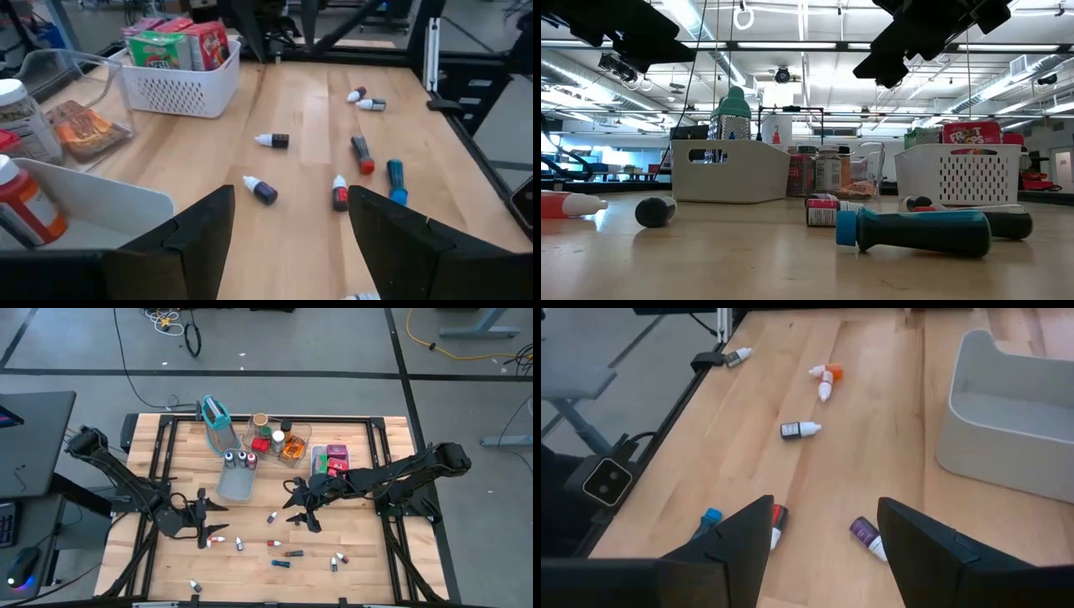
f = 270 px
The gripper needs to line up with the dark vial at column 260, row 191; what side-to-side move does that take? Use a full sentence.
I need to move sideways to line up with the dark vial at column 260, row 191, and the move is 2.1 centimeters to the left.
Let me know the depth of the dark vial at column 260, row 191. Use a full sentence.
The camera's distance to the dark vial at column 260, row 191 comes out to 31.0 centimeters.
